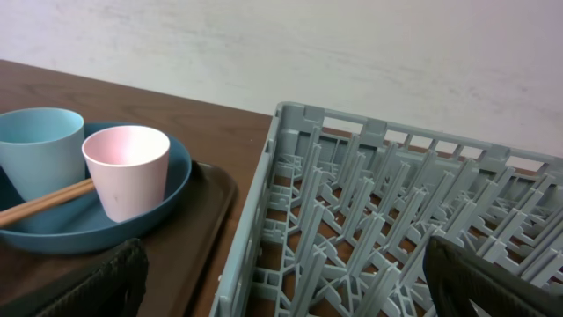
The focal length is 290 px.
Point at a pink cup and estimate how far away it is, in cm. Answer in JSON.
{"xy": [126, 150], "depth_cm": 30.6}
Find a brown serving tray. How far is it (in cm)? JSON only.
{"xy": [179, 241], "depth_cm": 29.3}
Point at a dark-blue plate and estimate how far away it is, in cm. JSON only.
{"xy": [79, 238], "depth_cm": 23.1}
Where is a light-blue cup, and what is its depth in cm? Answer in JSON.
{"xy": [41, 131], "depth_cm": 30.0}
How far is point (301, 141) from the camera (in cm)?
43.5
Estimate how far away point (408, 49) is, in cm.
53.1
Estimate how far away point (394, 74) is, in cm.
55.5
